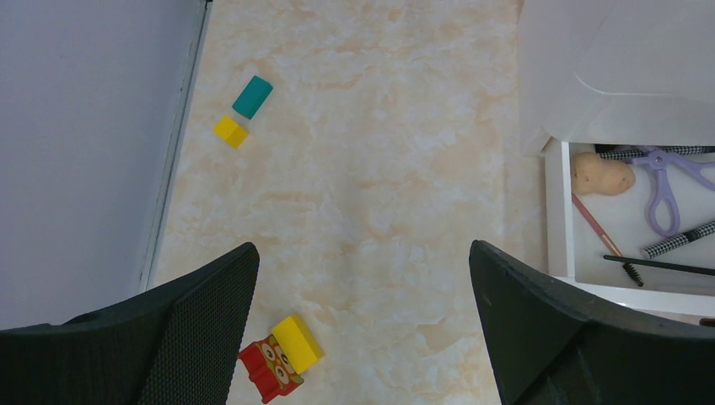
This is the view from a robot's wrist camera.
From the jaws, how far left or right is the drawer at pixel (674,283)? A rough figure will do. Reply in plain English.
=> It comes to 269 mm to the right.
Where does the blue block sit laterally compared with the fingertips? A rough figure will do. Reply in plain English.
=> Roughly 140 mm to the left for the blue block.
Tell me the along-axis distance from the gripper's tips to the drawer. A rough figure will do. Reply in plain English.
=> The drawer is 67 mm ahead.
